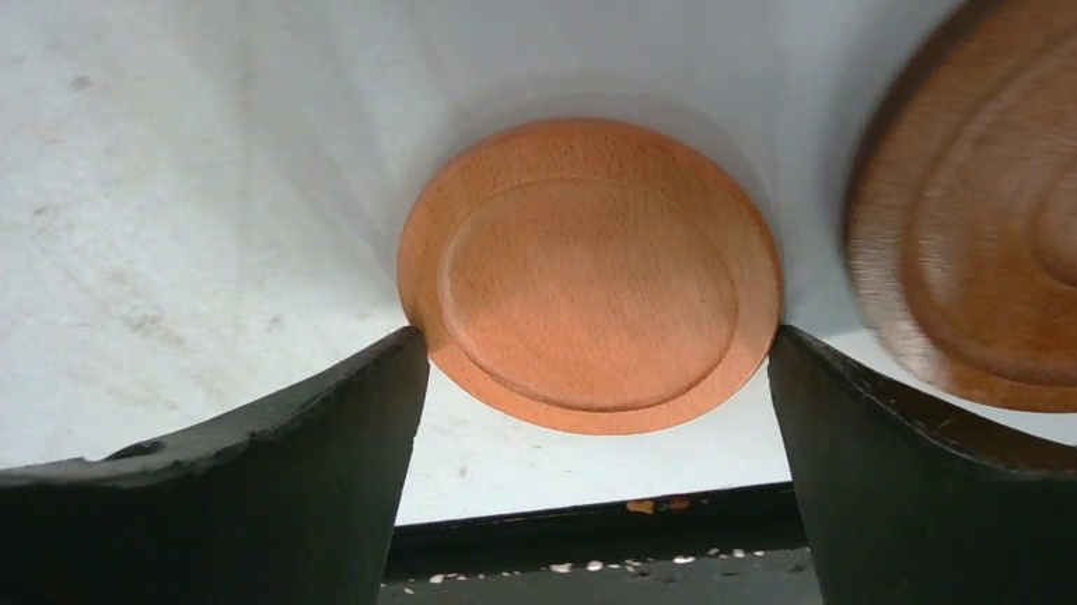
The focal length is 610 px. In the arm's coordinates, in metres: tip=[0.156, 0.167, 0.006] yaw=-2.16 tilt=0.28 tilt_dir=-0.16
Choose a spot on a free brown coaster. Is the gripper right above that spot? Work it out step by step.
Free brown coaster: at (591, 276)
Spot straight below the gripper: (595, 342)
Gap right in the picture ≈ -0.001 m
Gap up in the picture ≈ 0.022 m
Picture right, in the arm's axes = (cos(yaw), sin(yaw)) = (cos(-2.16), sin(-2.16)) = (-0.556, -0.831)
Picture up, in the arm's axes = (-sin(yaw), cos(yaw)) = (0.831, -0.556)
Move = gap right × picture right + gap up × picture up = -0.001 × (-0.556, -0.831) + 0.022 × (0.831, -0.556) = (0.019, -0.011) m
Target = tip + move = (0.156, 0.167) + (0.019, -0.011) = (0.175, 0.156) m
Distance to move = √(0.019² + (-0.011)²) = 0.022 m
Lined up (within 0.02 m)? 0.022 ≥ 0.02, so no
